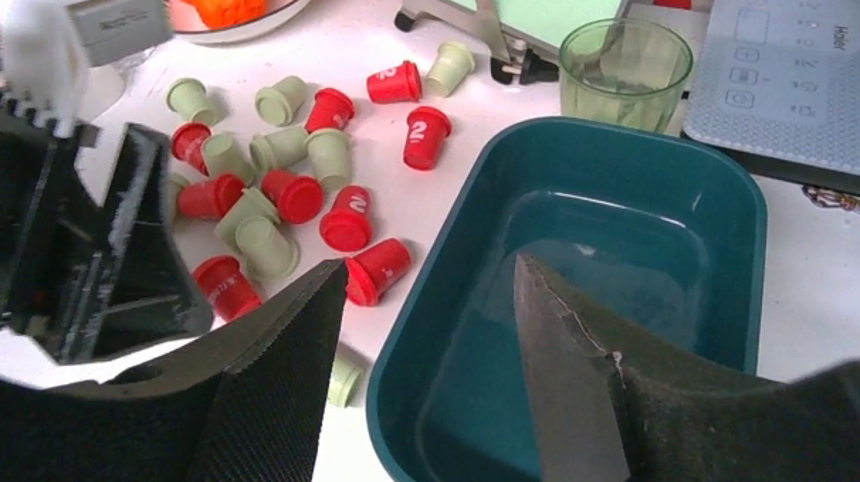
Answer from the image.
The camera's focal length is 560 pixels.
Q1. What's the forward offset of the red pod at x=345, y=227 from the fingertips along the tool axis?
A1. Roughly 0.147 m

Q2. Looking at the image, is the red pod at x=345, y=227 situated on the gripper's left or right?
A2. Left

